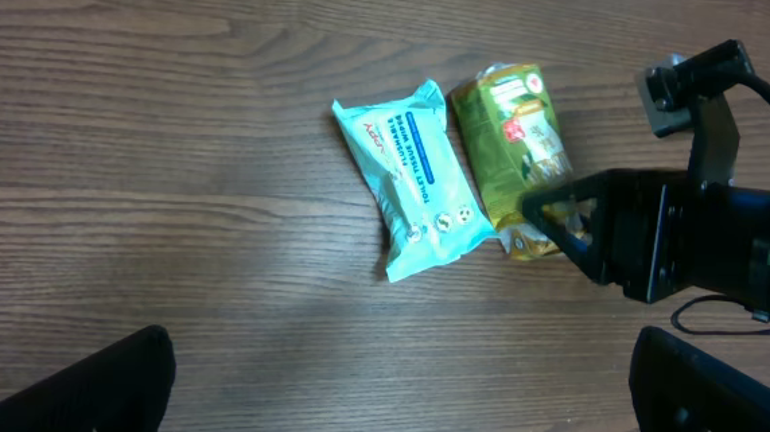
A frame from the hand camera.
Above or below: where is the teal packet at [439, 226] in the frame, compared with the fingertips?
above
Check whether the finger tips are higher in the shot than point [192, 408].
yes
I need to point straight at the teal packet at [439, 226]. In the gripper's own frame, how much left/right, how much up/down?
3.0 cm to the right and 7.1 cm down
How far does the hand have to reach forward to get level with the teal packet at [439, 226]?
17.8 cm
